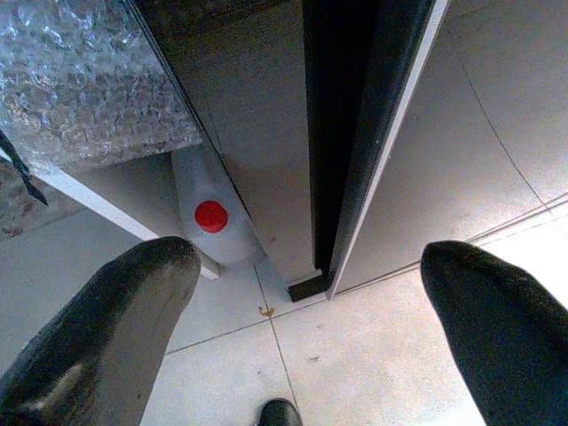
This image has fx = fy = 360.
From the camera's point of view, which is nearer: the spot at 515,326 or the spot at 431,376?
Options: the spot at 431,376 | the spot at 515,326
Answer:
the spot at 515,326
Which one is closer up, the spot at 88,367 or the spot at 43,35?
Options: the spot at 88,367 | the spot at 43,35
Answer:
the spot at 88,367
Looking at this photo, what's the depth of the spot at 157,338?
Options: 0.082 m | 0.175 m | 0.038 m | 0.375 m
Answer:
0.082 m
